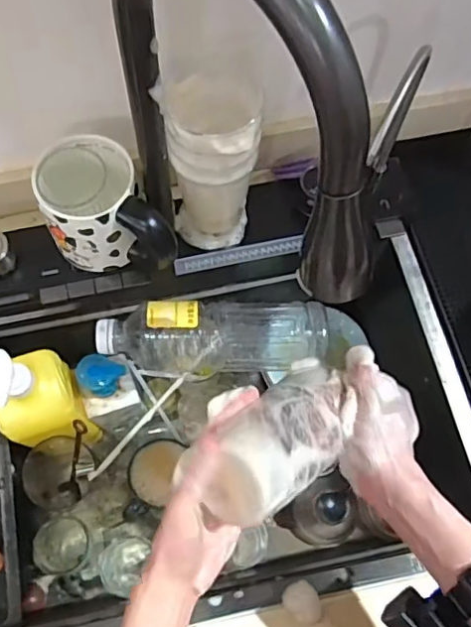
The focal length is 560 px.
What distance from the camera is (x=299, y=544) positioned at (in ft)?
2.279

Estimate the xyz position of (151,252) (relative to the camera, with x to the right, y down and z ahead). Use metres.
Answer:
(-0.083, -0.057, 0.548)

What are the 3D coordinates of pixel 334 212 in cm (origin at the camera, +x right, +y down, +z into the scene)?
(6.1, -6.1, 36.0)

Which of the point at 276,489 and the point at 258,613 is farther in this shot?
the point at 258,613

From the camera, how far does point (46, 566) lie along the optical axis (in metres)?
0.600

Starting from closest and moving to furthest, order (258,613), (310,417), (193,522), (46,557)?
1. (193,522)
2. (310,417)
3. (258,613)
4. (46,557)

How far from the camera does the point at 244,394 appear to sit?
0.444 meters

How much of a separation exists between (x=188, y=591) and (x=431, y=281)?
1.457 ft

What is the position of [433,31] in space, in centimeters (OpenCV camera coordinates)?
(20.0, -28.4, 61.0)

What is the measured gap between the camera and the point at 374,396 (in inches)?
17.44

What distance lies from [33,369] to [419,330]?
1.400 ft

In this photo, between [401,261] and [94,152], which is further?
[401,261]

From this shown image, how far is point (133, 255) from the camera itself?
0.592m

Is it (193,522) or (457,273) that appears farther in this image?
(457,273)

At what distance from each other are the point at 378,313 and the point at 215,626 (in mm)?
433

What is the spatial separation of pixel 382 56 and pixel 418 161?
13.1 cm

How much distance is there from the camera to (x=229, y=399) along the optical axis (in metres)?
0.442

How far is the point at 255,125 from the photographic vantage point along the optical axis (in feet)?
1.573

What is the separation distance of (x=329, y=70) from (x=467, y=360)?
1.386 ft

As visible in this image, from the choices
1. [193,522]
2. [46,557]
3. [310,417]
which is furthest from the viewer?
[46,557]

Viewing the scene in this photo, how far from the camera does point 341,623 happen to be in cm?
51.1

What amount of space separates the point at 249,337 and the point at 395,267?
190 millimetres

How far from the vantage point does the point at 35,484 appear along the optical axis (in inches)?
26.43
